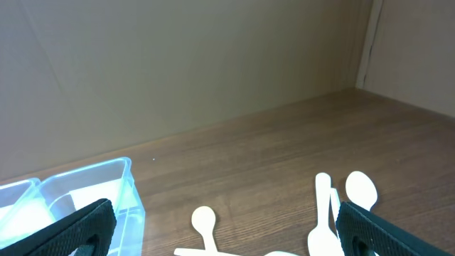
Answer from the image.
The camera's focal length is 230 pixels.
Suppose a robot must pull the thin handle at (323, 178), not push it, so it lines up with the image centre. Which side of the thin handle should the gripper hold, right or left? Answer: Left
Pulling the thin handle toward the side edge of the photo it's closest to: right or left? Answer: Right
